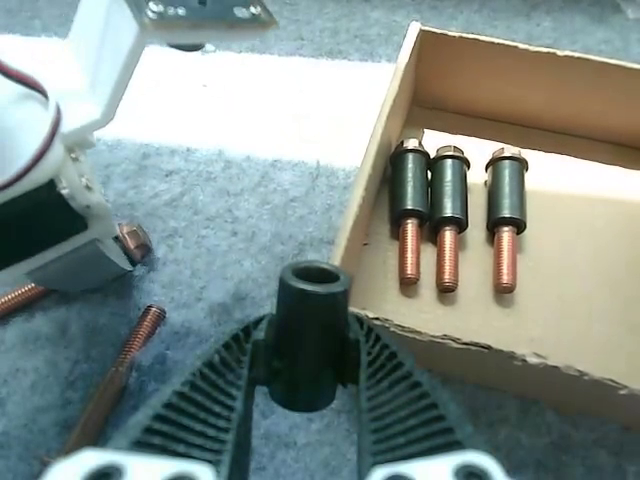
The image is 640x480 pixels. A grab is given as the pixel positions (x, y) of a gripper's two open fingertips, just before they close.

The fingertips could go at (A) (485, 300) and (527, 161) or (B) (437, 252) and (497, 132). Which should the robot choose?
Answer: A

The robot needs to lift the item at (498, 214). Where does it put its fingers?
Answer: [[478, 155], [541, 304]]

